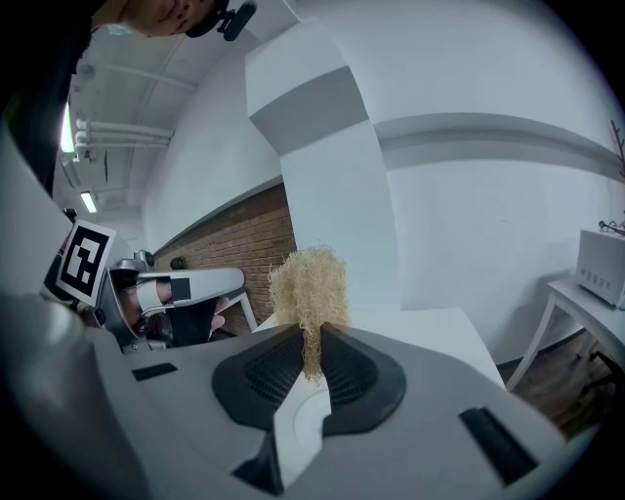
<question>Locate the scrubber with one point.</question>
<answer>(310, 286)</answer>
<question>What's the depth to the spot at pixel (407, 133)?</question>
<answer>The spot at pixel (407, 133) sits about 455 mm away.</answer>
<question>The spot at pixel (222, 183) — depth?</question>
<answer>The camera is 812 mm from the spot at pixel (222, 183).</answer>
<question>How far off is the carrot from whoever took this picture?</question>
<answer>I can't answer that: there isn't a carrot in the photo.</answer>
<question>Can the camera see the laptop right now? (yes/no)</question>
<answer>no</answer>
